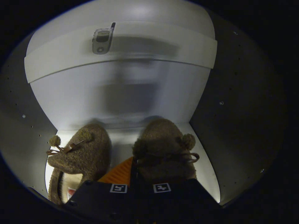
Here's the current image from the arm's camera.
How far is the spot at pixel x=192, y=112 from me, looking through this camera?
about 20.8 cm

Checking: how far is the shoe cabinet at pixel x=126, y=133 from my camera right now?
about 19.2 cm

Estimate depth: the white shelf at pixel x=164, y=49.
about 10.6 cm

Is the spot at pixel x=157, y=103 nearer than 10 cm to the camera or not?
no

What is the depth value of the spot at pixel x=86, y=160?
about 9.1 cm

Does the camera see the spot at pixel x=108, y=95 at a greater distance than the spot at pixel x=168, y=45?
yes

